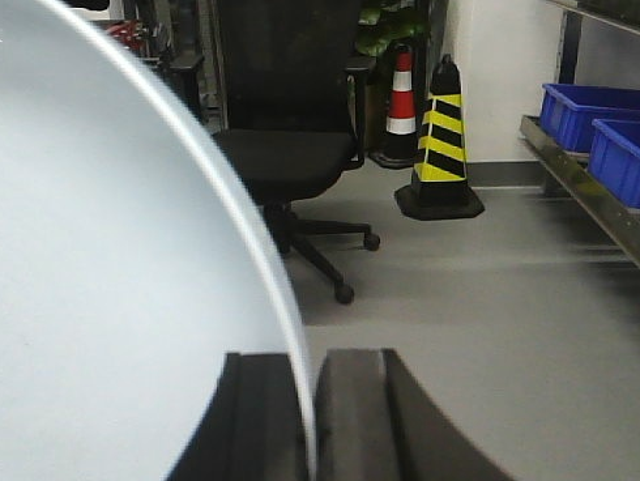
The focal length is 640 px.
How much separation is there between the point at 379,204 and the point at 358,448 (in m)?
2.619

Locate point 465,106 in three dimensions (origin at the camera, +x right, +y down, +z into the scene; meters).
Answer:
(0.593, -0.547, 2.636)

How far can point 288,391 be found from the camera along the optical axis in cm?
9.8

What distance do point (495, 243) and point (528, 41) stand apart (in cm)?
81.1

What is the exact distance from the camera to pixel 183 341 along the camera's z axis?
0.139m

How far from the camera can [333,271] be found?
6.724 feet

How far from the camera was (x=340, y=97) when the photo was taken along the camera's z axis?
2.113 m

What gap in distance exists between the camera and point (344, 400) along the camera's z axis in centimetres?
9.7

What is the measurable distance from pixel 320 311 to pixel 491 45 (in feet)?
4.269

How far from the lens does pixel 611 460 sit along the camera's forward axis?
145.7 centimetres

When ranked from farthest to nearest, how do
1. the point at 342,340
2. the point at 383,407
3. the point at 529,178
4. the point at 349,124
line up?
1. the point at 529,178
2. the point at 349,124
3. the point at 342,340
4. the point at 383,407

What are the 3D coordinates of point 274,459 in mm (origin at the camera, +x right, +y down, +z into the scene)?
(-6, 28, 84)

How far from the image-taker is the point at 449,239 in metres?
2.393

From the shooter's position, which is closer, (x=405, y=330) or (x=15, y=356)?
(x=15, y=356)

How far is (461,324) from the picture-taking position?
1.918 m

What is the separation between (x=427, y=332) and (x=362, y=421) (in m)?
1.837

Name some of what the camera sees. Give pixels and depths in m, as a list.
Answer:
- plate [46,293]: 0.145 m
